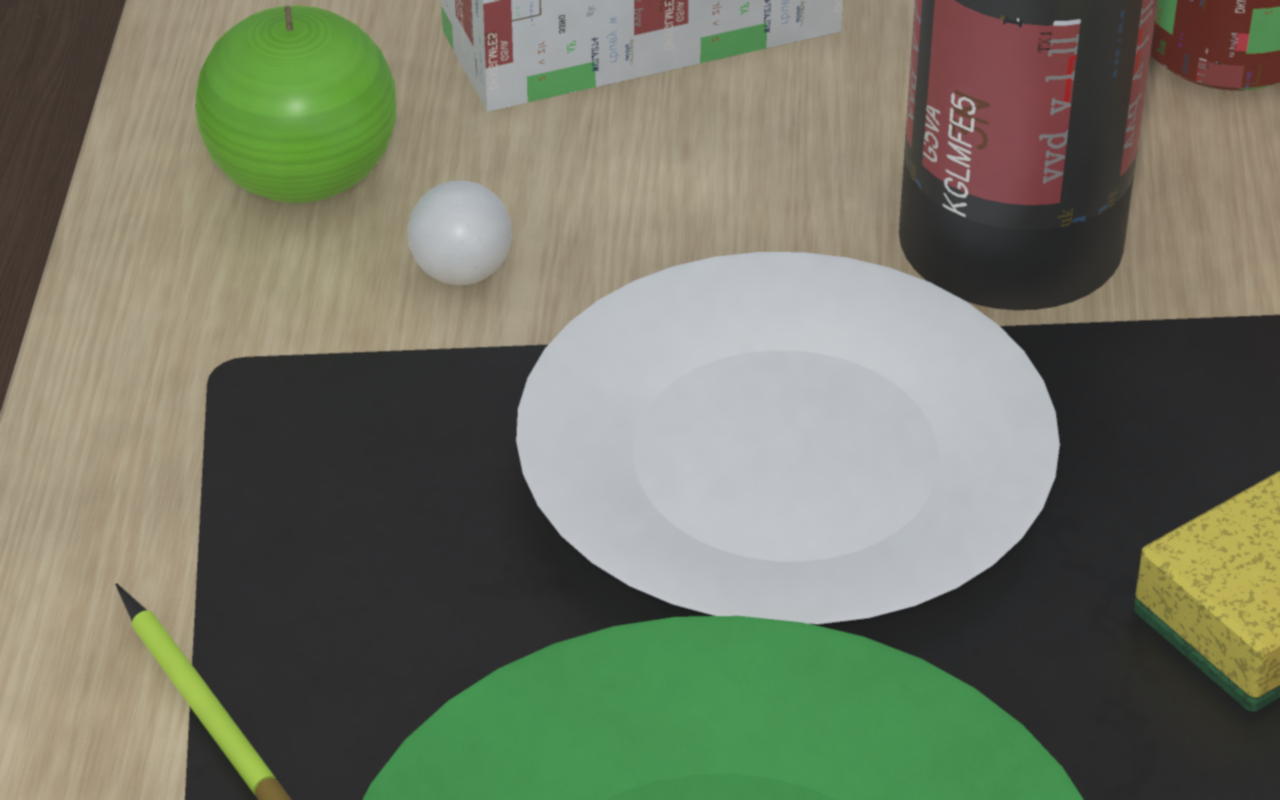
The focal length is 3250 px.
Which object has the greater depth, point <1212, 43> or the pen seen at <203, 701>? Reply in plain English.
My answer is point <1212, 43>.
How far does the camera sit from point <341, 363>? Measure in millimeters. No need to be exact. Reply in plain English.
That's 1215 mm.
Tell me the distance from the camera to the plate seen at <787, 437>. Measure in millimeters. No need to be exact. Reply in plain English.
1180 mm or so.
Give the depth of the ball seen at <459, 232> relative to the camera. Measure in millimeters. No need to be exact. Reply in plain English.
Depth: 1222 mm.
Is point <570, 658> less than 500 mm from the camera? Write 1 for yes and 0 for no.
0
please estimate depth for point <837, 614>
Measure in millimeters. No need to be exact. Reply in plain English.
I'd say 1098 mm.
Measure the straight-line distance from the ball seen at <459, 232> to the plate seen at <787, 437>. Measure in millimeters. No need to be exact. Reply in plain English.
I'd say 150 mm.
